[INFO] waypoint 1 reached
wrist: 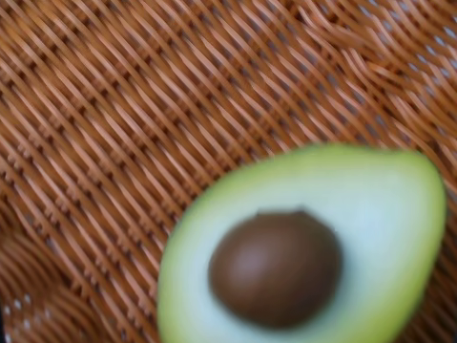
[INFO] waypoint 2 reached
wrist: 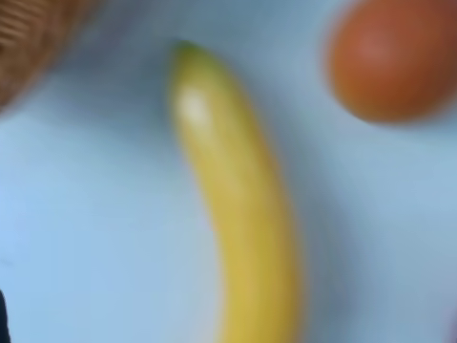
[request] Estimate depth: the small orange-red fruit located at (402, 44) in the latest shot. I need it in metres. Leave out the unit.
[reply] 0.221
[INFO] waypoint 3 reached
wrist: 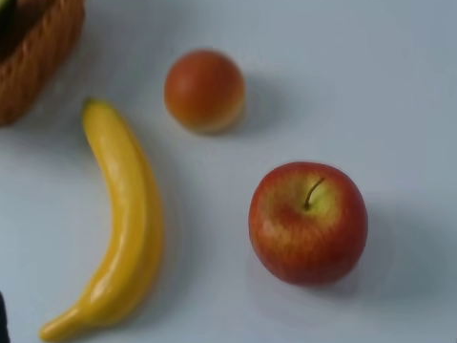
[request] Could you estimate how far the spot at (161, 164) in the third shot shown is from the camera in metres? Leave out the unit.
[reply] 0.459
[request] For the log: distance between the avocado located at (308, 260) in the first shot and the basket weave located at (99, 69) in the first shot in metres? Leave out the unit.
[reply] 0.110
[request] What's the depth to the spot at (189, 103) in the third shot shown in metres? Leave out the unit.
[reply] 0.437
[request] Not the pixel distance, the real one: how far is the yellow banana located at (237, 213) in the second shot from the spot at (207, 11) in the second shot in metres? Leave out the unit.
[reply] 0.101
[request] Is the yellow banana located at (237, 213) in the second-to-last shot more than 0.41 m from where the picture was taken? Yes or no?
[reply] No
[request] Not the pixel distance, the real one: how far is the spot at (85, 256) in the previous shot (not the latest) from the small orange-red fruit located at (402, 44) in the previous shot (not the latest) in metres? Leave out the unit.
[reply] 0.175
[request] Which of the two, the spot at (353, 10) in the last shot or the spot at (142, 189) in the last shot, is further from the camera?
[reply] spot at (353, 10) in the last shot
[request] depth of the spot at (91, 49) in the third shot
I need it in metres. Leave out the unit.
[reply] 0.520
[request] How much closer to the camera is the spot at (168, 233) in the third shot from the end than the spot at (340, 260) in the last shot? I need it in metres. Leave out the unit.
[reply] 0.149
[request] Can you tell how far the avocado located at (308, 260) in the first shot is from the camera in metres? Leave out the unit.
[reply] 0.153
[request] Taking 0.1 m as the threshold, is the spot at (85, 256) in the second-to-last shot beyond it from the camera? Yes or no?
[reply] Yes
